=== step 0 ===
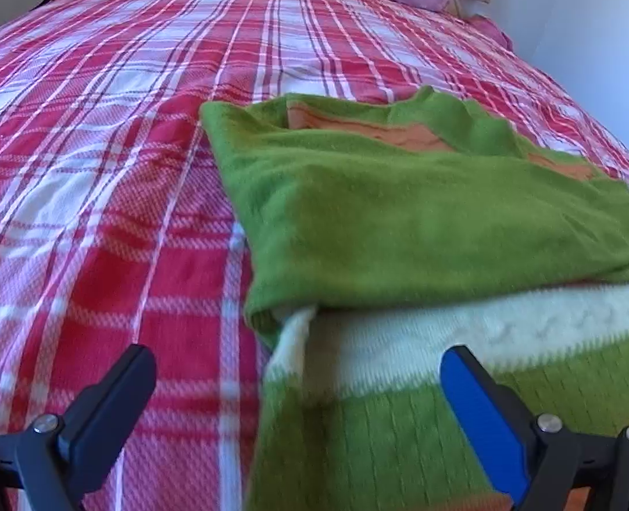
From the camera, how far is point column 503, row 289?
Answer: 14.8 centimetres
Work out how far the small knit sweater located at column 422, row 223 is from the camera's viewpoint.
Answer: 16.5 centimetres
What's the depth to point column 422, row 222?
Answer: 16.6 centimetres
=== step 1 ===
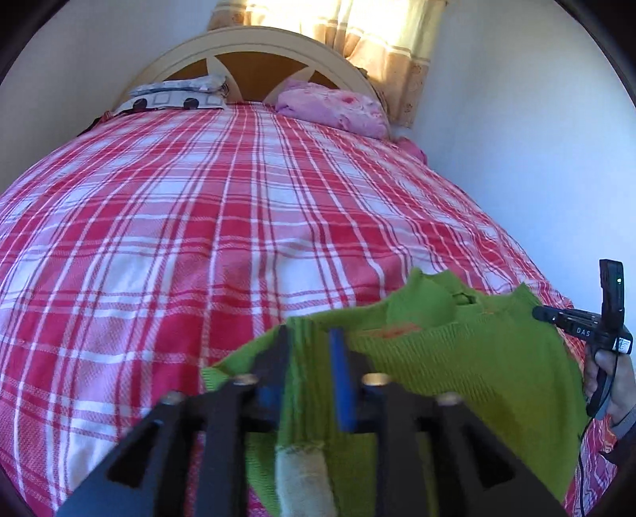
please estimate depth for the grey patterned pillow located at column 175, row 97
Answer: 78.8 centimetres
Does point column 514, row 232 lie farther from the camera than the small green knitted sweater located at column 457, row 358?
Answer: yes
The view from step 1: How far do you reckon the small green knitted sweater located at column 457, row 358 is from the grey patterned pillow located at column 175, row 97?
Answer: 131.3 centimetres
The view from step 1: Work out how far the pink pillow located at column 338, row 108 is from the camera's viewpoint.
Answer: 96.3 centimetres
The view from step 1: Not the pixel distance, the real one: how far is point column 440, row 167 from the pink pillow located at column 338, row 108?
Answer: 127.7 centimetres
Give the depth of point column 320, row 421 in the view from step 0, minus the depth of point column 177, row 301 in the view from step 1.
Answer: -4.8 centimetres
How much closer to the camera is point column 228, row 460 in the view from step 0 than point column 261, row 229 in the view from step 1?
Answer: 15.0 centimetres
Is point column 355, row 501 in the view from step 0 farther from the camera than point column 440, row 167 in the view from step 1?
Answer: no
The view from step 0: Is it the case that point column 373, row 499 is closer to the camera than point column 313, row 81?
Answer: yes
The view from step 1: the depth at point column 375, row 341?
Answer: 15.4 centimetres
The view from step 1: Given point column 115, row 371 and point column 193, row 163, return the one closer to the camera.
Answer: point column 115, row 371
